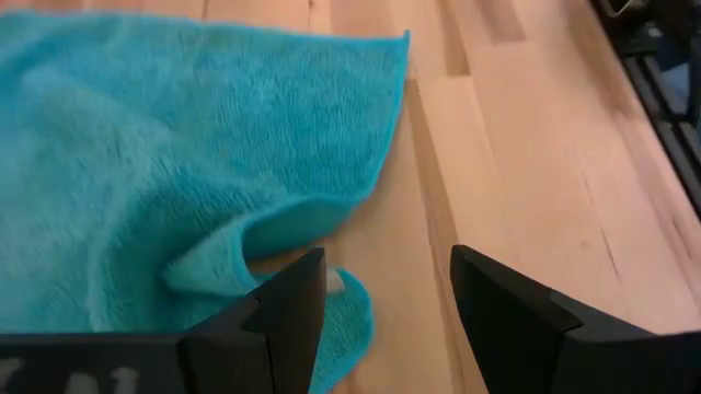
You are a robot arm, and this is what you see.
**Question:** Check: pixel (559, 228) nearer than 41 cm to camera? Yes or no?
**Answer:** Yes.

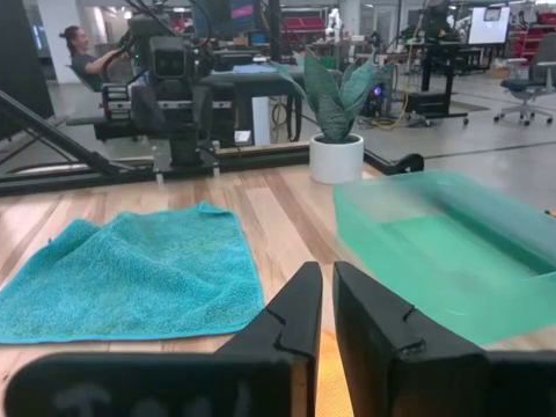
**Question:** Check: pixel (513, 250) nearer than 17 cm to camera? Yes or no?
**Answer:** No.

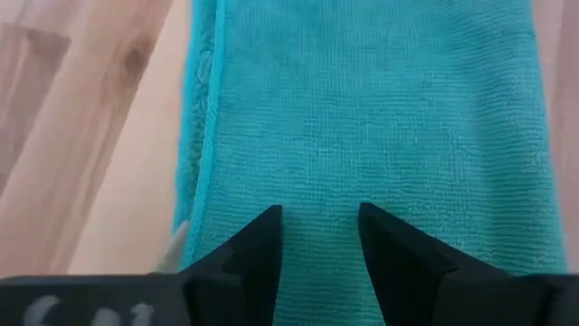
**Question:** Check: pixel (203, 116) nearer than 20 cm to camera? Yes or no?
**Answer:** Yes.

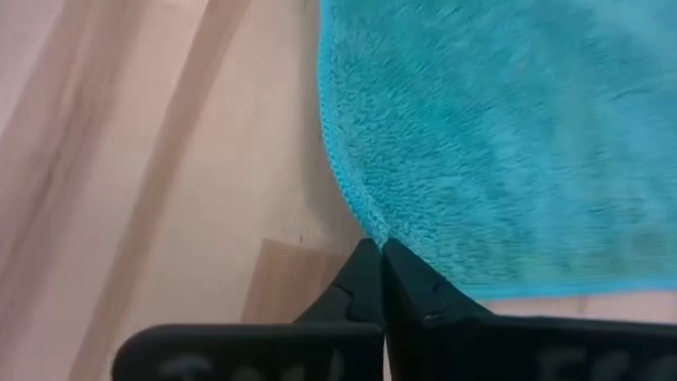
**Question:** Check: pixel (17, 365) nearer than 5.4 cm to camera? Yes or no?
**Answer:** No.

